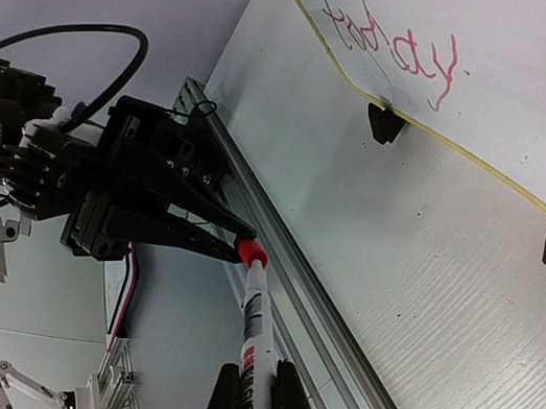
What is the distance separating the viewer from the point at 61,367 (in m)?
1.375

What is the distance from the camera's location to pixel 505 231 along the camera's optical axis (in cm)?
18.5

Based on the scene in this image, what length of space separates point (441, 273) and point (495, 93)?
0.425ft

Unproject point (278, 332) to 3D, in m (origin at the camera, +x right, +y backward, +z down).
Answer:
(0.005, -0.324, 0.120)

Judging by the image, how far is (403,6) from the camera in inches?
5.43

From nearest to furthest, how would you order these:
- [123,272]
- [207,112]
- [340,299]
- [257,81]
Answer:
[340,299], [257,81], [207,112], [123,272]

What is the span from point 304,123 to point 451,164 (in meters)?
0.184

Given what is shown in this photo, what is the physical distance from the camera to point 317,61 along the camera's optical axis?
1.228 ft

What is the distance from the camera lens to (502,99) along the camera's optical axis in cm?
12.6

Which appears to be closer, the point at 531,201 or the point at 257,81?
the point at 531,201

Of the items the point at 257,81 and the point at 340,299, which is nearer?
the point at 340,299

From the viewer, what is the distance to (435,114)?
19.2 cm

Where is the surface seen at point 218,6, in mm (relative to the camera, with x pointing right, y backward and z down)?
(-97, -582, -360)

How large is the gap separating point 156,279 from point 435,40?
1.967 feet

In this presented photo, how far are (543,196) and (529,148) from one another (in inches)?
1.22

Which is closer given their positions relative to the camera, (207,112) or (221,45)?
(207,112)

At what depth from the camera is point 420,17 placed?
5.28 inches

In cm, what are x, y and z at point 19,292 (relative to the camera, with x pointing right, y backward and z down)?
(-114.1, -131.2, 40.9)

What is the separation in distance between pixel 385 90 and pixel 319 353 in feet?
0.687

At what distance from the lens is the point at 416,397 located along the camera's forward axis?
0.681ft

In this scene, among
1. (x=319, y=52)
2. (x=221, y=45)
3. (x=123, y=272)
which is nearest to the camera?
(x=319, y=52)

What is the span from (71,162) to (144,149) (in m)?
0.058

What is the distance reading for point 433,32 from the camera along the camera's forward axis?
0.442 feet
